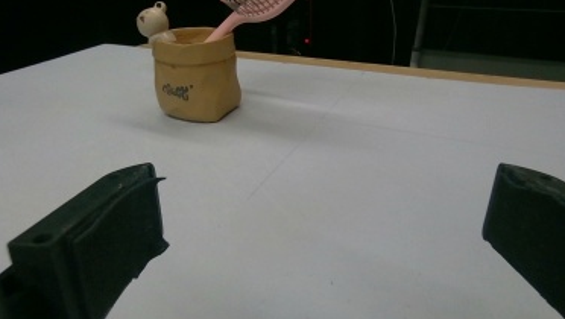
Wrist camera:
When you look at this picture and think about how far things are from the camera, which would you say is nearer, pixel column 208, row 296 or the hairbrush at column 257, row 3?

pixel column 208, row 296

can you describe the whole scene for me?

two dark gripper fingers reach in from the left and right over a mostly empty white tabletop. toward the back left there's a brown holder with dark writing on it, with a pink brush and a pale figure's head poking out of the top. the background past the table's wooden edge is mostly dark.

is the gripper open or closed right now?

it's open

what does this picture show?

a brown pouch-like holder with a pink brush and a small pale figure's head sticking out of it, sitting on a white table in front of a gripper.

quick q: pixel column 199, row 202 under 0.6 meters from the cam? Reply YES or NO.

YES

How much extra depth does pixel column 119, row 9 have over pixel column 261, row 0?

1.095 meters

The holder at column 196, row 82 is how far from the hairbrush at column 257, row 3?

0.088 meters

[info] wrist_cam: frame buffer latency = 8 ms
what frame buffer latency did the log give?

the log gave a frame buffer latency of 8 ms.

